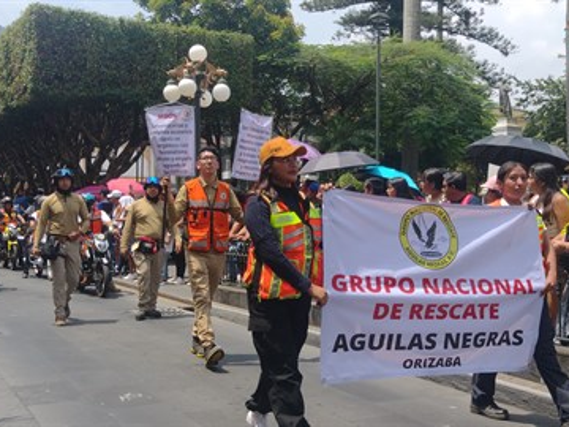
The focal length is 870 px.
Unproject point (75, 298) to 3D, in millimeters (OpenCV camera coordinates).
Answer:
(-3217, 1299, 13434)

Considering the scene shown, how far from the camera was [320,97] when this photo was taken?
3412cm

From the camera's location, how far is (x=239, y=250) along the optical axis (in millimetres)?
11963

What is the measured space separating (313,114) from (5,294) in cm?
2222

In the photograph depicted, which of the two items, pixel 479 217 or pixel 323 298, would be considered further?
pixel 479 217

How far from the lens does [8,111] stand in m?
30.0

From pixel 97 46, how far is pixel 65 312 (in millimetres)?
20096

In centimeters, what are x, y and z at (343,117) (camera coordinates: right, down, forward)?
(232, -374, 3421)

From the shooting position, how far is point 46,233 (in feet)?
34.8

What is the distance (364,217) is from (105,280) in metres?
9.15

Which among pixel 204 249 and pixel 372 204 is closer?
pixel 372 204

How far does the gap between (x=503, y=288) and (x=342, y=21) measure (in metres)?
37.7

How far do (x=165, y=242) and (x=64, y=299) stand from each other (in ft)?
4.54

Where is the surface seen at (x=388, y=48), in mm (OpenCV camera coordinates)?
(3954, -6308, 33361)

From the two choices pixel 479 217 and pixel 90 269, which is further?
pixel 90 269

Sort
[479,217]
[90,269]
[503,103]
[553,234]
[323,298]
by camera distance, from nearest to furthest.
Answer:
[323,298]
[479,217]
[553,234]
[90,269]
[503,103]

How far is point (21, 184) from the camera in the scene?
134 ft

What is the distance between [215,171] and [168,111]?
14.3 feet

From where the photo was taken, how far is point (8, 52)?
29831mm

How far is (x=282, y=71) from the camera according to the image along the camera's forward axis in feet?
110

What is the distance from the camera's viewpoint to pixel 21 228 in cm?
1879

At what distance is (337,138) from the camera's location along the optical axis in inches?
1321

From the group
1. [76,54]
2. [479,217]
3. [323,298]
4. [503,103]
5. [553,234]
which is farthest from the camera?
[503,103]
